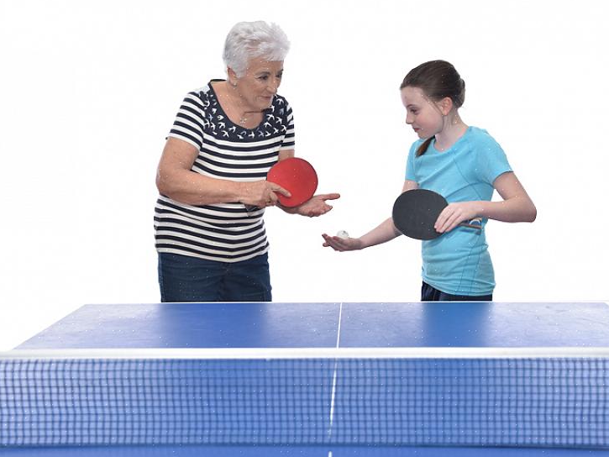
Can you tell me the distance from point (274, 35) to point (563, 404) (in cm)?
169

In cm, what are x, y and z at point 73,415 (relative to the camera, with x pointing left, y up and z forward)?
(61, -49, 216)

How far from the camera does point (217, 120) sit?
3.16 metres

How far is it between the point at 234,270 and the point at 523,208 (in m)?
1.17

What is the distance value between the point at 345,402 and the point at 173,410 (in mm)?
455

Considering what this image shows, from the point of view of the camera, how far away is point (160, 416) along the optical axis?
2134 mm

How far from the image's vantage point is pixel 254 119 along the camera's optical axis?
326 cm

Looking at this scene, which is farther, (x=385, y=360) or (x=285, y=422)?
(x=385, y=360)

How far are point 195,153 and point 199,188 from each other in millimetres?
150

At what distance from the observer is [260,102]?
3.15 metres

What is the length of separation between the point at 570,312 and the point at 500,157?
2.13ft

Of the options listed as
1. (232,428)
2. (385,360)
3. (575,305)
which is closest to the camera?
(232,428)

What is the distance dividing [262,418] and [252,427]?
0.16ft

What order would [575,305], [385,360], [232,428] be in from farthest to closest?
[575,305]
[385,360]
[232,428]

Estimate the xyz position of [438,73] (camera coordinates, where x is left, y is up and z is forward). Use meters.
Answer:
(-0.52, 0.60, 3.16)

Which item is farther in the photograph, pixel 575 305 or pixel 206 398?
pixel 575 305

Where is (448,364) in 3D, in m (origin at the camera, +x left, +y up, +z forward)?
(-0.42, -0.40, 2.40)

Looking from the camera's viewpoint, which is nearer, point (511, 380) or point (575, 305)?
point (511, 380)

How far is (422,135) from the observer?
320 centimetres

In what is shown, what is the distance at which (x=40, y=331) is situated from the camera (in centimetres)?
302

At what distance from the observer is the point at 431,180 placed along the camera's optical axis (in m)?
3.28

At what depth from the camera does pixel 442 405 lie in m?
2.14

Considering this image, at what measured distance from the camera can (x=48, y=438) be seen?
2.05 meters
